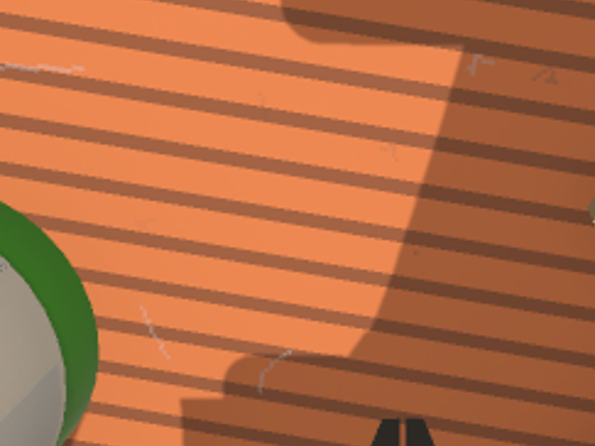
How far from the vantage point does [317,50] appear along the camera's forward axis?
0.512 feet

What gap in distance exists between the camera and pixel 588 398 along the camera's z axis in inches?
6.52

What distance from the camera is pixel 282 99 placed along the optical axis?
0.523ft

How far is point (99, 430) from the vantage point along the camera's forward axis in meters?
0.184

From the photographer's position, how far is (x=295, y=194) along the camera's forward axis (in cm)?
16.4

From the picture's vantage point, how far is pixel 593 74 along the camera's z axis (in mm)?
149

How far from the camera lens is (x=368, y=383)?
172 millimetres

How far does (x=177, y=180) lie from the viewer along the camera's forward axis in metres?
0.167

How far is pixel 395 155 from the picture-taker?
159 mm
